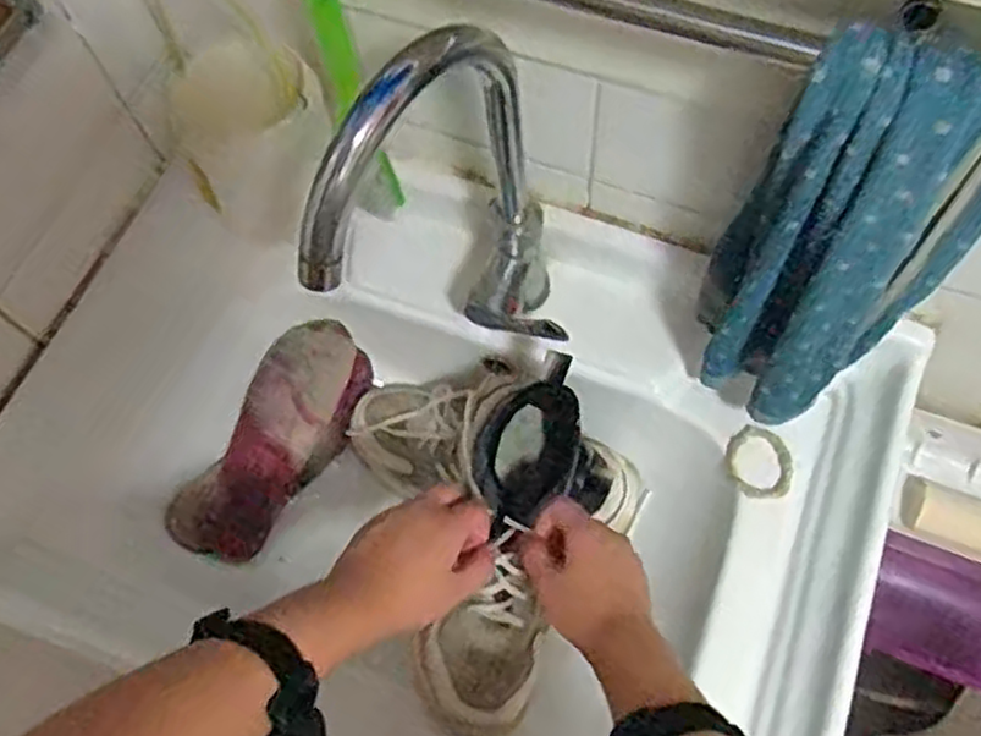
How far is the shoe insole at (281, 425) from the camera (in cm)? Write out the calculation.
Edge pixels: (344, 325), (198, 555)
True size ≈ 25.2 cm
Apparent size = √((344 − 198)² + (555 − 325)²) = 272 px
Focal length ≈ 870 px
Depth = focal length × true size ÷ apparent size = 870 × 25.2 ÷ 272 = 80.6 cm
